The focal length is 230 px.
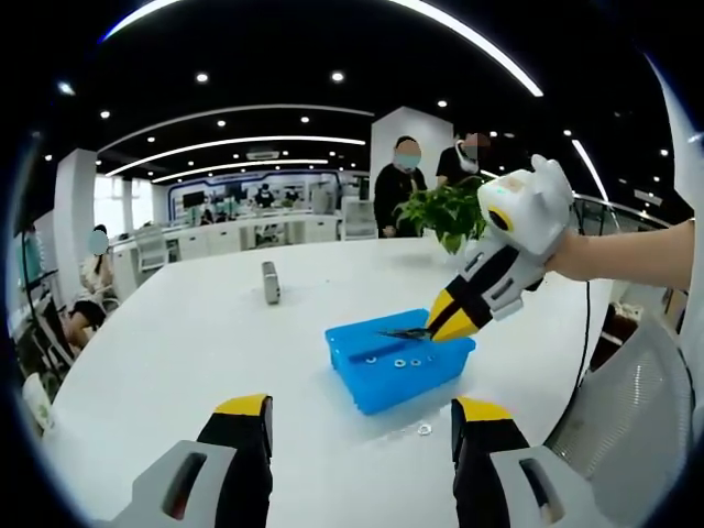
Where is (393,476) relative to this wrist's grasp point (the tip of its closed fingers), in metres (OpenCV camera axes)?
(0.021, 0.113, 0.042)

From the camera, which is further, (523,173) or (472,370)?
(472,370)

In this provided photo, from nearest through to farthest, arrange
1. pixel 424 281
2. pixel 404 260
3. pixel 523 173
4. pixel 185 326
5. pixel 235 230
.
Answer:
pixel 523 173 < pixel 185 326 < pixel 424 281 < pixel 404 260 < pixel 235 230

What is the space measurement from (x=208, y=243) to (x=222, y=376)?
2485 millimetres

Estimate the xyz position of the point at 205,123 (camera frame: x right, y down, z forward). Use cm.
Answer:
(-277.6, -282.7, 252.1)

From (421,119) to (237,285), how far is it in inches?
133.19

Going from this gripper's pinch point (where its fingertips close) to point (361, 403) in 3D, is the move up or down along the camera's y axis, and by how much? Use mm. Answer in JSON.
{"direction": "down", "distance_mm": 61}

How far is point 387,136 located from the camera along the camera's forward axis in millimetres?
2996

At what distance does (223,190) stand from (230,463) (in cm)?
580.2

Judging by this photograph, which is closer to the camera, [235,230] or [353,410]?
[353,410]

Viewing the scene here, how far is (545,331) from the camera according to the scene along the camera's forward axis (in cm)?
38.2

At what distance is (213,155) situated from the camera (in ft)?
12.798

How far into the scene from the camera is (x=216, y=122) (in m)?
2.626

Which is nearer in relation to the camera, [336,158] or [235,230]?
[235,230]

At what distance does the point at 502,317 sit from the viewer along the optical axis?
0.609 ft

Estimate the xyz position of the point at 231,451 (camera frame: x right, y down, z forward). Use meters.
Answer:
(-0.044, 0.054, 0.052)

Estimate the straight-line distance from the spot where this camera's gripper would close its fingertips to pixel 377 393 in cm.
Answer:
11.4

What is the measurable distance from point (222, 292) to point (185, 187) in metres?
5.804

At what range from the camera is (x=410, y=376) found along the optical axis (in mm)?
232

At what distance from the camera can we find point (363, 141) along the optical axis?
4.349 metres

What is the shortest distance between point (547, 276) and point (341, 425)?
986 mm

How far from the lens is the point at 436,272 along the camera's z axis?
73.9cm

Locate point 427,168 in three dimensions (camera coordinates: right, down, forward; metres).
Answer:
(0.881, -1.693, 2.935)

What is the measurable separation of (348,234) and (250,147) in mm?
3597

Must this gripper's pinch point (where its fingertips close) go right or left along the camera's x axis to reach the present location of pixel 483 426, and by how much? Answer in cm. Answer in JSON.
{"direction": "right", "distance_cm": 4.6}

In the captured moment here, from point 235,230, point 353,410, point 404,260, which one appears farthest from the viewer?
point 235,230

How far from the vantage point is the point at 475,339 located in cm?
37.3
